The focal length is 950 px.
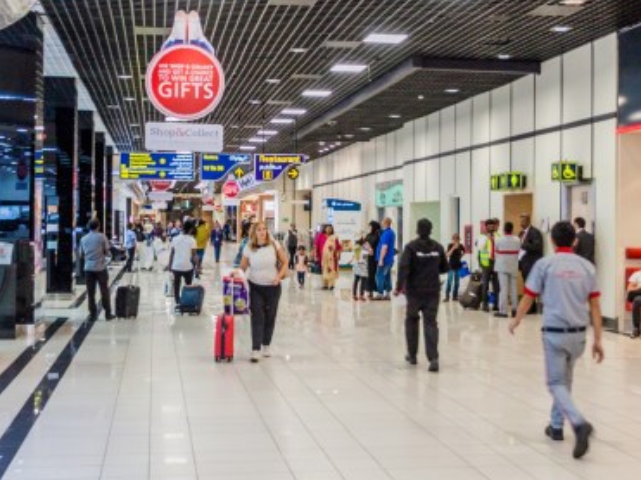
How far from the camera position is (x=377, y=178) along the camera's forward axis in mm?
28069

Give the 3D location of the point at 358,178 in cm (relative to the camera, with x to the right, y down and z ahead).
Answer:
(123, -201, 3087)

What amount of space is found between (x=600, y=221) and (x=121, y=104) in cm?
1219

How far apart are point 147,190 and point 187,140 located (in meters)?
41.6

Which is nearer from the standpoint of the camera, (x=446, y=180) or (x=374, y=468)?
(x=374, y=468)

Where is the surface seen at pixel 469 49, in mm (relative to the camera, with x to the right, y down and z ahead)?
(2237, -2881, 14218)

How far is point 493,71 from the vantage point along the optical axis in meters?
15.5

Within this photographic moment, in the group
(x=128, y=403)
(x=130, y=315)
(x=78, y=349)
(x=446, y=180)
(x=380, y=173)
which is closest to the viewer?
(x=128, y=403)

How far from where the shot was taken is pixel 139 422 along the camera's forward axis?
673cm

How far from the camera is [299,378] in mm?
8674

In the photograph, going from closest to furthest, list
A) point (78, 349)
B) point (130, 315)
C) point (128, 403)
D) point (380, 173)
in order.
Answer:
point (128, 403), point (78, 349), point (130, 315), point (380, 173)

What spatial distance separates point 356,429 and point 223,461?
1.24 metres

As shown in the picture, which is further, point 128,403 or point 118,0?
point 118,0

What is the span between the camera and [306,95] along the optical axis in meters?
20.0

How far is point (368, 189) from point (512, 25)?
17.1 m

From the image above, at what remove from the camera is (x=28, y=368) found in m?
9.11

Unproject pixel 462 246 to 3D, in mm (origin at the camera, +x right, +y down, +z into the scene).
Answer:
(2580, 104, 17334)

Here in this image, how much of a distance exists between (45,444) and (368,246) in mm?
12214

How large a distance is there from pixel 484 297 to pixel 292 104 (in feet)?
25.2

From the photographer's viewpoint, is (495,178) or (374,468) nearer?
(374,468)

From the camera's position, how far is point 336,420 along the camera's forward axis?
6.86 meters

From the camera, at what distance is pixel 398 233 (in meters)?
25.7

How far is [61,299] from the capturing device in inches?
628
